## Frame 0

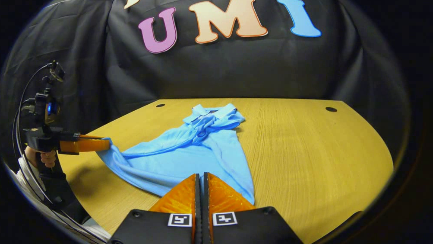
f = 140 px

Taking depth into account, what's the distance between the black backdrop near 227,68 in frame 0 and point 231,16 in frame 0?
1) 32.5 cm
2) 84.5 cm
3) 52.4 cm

1

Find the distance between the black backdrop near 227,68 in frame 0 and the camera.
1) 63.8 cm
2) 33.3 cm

1

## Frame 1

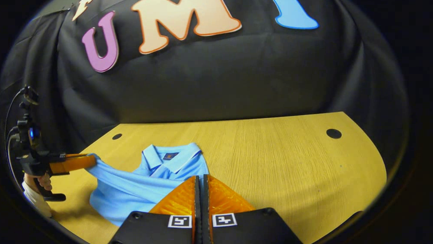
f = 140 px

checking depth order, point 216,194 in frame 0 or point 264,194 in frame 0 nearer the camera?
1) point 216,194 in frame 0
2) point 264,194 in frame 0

1

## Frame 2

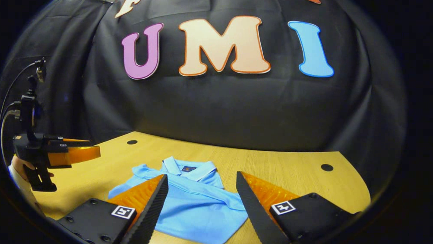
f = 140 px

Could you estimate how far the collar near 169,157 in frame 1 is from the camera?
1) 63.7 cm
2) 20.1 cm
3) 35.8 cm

3

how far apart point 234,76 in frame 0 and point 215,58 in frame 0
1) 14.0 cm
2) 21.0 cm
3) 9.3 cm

1

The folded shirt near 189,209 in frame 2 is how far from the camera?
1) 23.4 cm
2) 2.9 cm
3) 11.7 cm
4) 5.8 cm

1

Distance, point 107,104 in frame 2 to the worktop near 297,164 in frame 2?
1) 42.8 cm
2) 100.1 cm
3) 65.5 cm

2

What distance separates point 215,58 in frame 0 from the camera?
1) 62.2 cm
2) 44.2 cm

1

